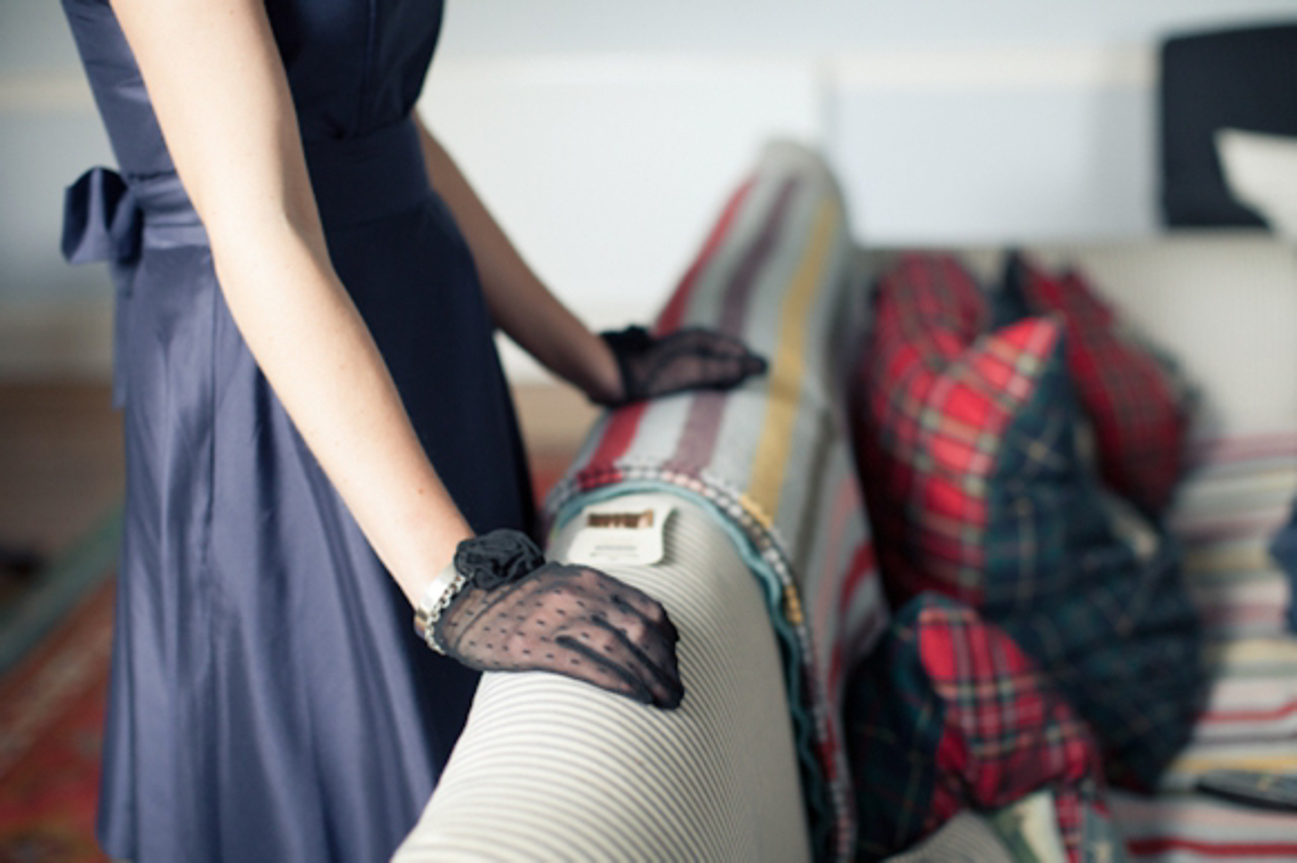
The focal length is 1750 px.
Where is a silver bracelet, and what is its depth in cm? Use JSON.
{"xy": [437, 602], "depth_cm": 117.1}
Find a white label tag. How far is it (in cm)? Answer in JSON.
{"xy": [622, 533], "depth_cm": 128.1}
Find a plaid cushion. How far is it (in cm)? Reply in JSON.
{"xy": [1016, 510], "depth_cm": 164.6}
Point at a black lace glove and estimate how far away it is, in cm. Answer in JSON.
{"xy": [557, 622], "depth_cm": 112.3}
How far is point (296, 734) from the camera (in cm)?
131.2
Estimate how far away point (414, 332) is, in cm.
137.0
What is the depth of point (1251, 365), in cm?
213.9
